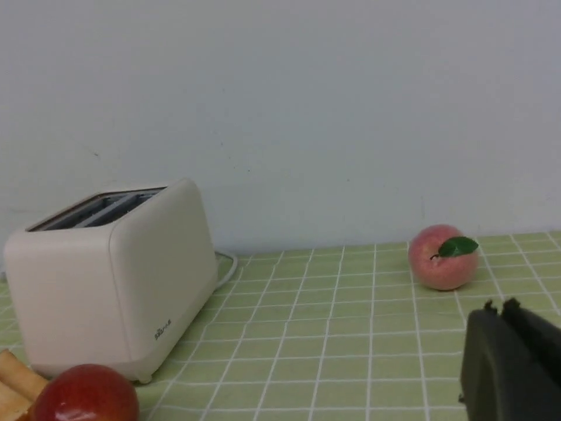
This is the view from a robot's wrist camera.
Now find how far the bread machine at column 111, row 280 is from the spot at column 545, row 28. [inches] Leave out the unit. 24.3
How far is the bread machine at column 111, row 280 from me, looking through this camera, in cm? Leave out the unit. 48.4
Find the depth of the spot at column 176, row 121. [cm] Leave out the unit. 83.5
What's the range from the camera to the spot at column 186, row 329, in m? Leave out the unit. 0.629
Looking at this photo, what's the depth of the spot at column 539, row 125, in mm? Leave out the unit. 731
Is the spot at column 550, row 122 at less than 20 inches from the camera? No.
